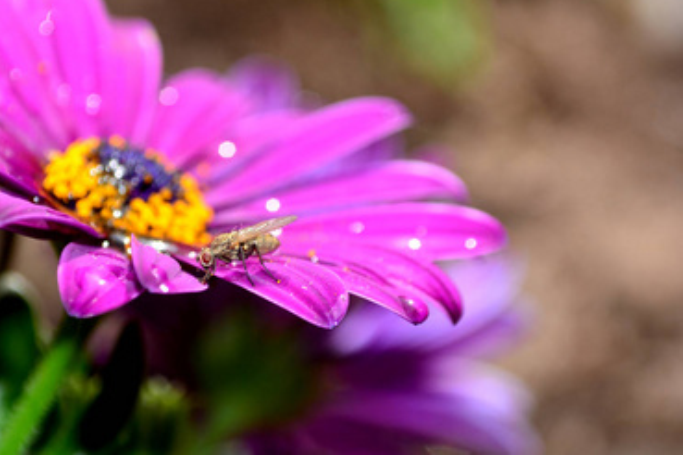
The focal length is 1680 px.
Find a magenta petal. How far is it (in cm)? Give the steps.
Pixel: (354, 191)
Edge pixels: (215, 217), (456, 176)
Apparent size = sqrt((456 - 215)**2 + (217 - 176)**2) = 244 px
True size ~ 2.1 cm
Depth = focal length * true size / apparent size = 1680 * 2.1 / 244 = 14.5 cm
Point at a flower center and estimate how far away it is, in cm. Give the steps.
Pixel: (126, 191)
Edge pixels: (49, 163), (210, 221)
Apparent size = sqrt((210 - 49)**2 + (221 - 163)**2) = 171 px
True size ~ 1.4 cm
Depth = focal length * true size / apparent size = 1680 * 1.4 / 171 = 13.8 cm
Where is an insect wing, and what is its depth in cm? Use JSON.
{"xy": [263, 228], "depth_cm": 12.8}
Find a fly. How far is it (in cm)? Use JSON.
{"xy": [243, 246], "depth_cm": 12.4}
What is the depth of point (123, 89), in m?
0.152
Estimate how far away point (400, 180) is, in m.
0.142
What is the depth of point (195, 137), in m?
0.156
